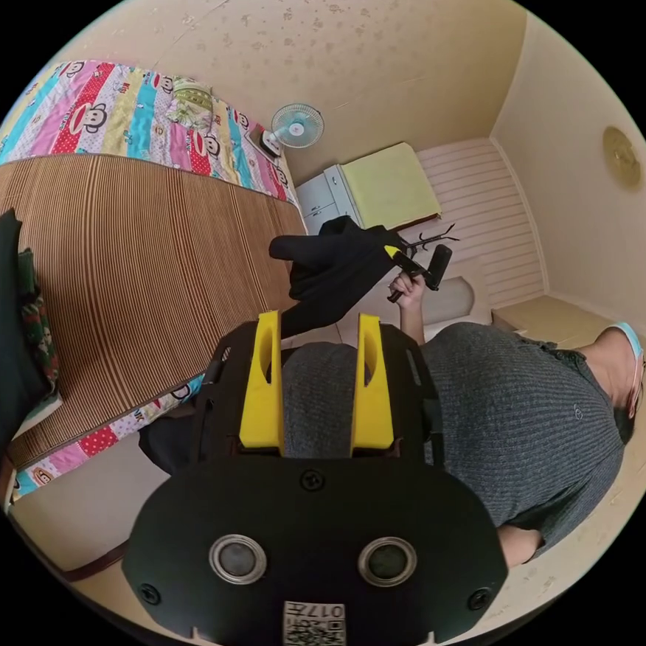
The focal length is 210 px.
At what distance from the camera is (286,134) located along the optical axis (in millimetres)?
994

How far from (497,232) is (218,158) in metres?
2.748

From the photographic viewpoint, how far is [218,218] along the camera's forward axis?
0.687 metres

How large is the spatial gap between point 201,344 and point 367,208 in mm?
2206

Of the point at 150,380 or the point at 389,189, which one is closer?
the point at 150,380

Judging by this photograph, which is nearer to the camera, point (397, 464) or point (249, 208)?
point (397, 464)

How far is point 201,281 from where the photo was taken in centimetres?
59.0

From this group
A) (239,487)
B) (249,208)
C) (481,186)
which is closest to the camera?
(239,487)

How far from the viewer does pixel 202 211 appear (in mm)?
616

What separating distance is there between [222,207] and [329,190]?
1.779 meters

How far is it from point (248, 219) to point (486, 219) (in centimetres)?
252.0

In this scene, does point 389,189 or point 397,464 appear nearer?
point 397,464

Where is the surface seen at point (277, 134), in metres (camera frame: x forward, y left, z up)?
(1.006, 0.302, 1.241)

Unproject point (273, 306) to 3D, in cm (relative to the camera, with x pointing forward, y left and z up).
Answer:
(90.1, 21.7, 7.3)

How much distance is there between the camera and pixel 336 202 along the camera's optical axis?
2.095m

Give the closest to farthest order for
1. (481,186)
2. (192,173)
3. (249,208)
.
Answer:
(192,173) → (249,208) → (481,186)

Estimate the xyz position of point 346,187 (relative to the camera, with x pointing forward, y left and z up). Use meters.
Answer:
(2.017, -0.268, 1.509)

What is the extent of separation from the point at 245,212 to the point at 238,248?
0.219 metres

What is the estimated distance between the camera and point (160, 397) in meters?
0.404

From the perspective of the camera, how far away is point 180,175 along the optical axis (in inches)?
20.67

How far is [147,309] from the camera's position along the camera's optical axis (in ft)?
1.373

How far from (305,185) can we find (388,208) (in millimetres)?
1016

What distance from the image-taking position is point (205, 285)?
23.64 inches
